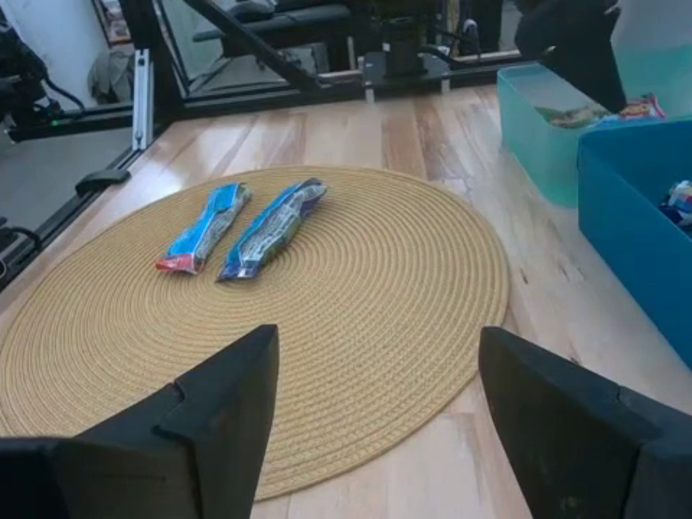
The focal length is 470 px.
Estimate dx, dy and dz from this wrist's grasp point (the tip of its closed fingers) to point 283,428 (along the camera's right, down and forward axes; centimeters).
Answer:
(-4.0, 6.7, 12.6)

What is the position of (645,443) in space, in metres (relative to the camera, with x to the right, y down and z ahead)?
(0.037, 0.023, 0.058)

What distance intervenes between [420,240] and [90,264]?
0.915ft

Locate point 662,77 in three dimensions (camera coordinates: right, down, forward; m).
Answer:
(0.332, -0.191, 0.492)

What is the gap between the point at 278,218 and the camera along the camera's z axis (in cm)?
37.3

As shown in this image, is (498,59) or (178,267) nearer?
(178,267)

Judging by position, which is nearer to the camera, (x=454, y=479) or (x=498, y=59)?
(x=454, y=479)

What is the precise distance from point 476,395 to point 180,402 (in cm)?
20.1

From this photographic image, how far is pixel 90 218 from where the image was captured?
0.474m

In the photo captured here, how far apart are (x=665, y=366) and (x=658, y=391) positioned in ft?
0.061

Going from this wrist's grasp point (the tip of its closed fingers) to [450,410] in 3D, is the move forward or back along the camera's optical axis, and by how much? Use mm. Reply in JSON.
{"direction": "forward", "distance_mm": 124}

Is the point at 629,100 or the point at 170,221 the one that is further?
the point at 629,100

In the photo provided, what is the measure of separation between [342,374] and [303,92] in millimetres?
546

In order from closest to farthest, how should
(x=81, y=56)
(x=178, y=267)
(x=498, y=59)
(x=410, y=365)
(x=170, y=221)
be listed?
(x=410, y=365)
(x=178, y=267)
(x=170, y=221)
(x=498, y=59)
(x=81, y=56)

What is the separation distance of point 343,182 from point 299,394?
0.261m

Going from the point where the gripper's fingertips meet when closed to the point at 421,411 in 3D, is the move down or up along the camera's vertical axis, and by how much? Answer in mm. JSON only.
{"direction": "down", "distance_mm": 57}

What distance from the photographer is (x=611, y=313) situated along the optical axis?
0.275 metres

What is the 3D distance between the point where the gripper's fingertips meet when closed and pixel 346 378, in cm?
15.5

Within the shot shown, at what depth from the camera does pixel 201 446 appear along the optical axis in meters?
0.061

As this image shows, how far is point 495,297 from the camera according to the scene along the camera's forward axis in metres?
0.298

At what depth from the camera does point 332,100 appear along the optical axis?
704mm

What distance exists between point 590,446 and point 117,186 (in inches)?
22.30

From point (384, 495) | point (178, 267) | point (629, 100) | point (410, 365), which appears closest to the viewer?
point (384, 495)

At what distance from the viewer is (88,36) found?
3.551 m

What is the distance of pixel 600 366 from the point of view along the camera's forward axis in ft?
0.804

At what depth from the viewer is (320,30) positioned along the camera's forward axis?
106.6 centimetres

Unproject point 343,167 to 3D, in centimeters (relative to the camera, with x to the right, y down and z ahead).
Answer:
(-0.3, -9.7, 49.4)
